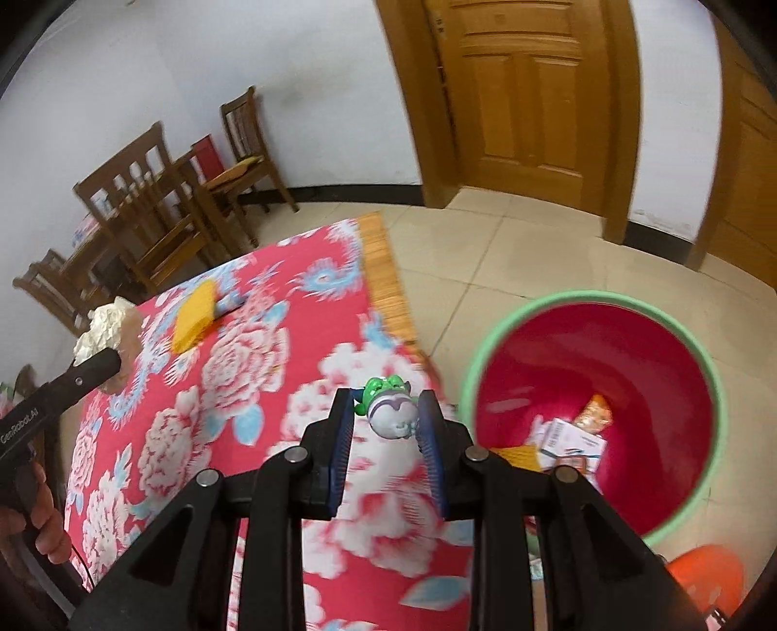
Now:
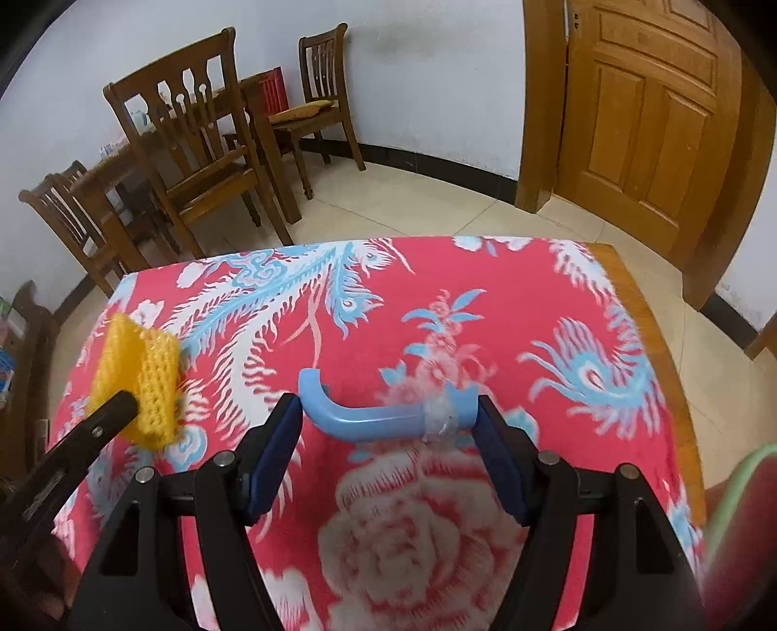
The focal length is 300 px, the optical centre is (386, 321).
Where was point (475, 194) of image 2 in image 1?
[391, 207]
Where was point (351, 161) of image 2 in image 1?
[286, 205]
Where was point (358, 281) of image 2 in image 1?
[233, 275]
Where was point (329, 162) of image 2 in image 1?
[269, 210]
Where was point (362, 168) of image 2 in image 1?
[296, 209]
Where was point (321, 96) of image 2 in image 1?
[248, 154]
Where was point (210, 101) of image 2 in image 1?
[155, 183]
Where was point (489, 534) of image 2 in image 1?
[260, 349]
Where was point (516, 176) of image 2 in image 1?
[419, 180]
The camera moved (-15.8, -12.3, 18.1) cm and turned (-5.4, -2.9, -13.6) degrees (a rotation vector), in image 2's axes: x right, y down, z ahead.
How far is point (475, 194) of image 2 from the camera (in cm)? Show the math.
In image 1: (391, 207)
Lens distortion: too large to triangulate
Depth by eye ≈ 128.7 cm
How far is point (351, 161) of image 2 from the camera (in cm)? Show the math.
In image 1: (286, 205)
Lens distortion: too large to triangulate
Depth by eye ≈ 171.5 cm
